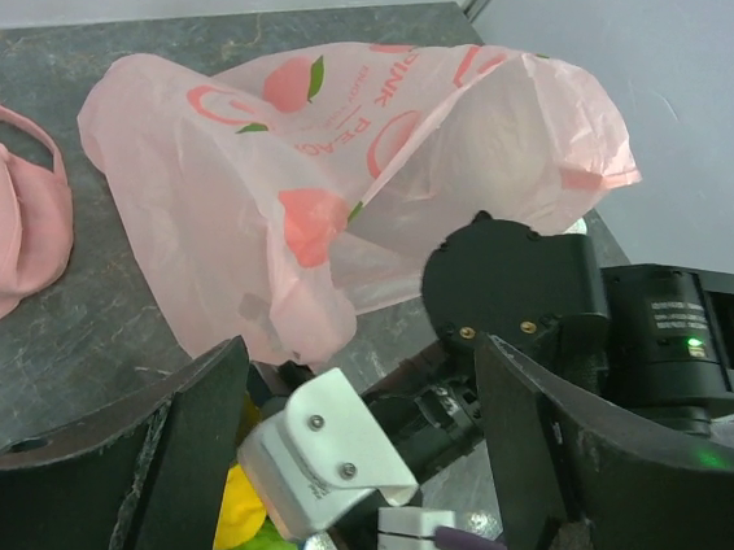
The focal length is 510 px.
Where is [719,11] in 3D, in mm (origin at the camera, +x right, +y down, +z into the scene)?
(478, -358, 691)

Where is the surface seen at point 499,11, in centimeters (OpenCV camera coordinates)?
(24.0, -47.7, 92.1)

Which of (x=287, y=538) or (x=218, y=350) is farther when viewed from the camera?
(x=287, y=538)

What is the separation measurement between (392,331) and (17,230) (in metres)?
0.367

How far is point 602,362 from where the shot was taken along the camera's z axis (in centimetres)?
21.6

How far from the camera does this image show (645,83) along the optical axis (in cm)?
78.5

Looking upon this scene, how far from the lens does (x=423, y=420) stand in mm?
243

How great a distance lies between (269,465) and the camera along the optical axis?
171mm

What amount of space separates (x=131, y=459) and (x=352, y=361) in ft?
1.536

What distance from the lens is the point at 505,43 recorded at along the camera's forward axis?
36.76 inches

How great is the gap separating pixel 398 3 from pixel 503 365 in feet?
2.809

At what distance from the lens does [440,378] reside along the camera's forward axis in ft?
0.819

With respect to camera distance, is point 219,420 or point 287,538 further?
point 287,538

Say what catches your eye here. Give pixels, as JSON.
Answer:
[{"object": "plastic bag", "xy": [371, 152]}]

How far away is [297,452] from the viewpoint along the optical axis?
6.66 inches

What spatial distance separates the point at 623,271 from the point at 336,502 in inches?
6.91

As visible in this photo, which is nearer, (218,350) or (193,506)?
(193,506)

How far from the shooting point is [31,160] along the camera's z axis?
18.32 inches
